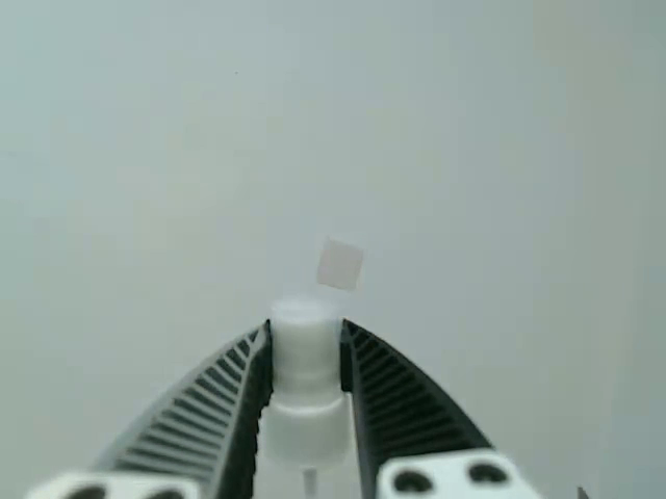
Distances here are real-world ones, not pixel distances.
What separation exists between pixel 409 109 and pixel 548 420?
0.51 m

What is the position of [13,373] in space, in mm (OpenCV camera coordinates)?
(-346, 131, 510)

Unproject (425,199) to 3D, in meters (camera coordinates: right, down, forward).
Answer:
(0.128, -0.074, 0.641)

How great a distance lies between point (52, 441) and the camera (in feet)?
1.72

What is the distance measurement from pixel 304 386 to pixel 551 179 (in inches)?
26.53

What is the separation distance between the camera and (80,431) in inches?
20.94

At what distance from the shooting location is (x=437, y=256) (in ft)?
2.13

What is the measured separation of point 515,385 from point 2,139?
28.57 inches

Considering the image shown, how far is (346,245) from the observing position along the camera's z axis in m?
0.61

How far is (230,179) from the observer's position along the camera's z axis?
0.57 metres

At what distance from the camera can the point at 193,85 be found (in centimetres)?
55.4

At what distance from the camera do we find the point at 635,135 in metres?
0.74

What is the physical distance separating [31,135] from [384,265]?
437 mm

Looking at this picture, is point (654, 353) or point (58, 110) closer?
point (58, 110)

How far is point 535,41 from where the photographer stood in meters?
0.69

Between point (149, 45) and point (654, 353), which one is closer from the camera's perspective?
point (149, 45)

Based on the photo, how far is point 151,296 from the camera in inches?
21.51

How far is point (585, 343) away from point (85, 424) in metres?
0.70

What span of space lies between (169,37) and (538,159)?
524 mm

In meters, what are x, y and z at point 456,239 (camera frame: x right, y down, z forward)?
(0.175, -0.019, 0.657)

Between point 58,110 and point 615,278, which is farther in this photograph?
point 615,278
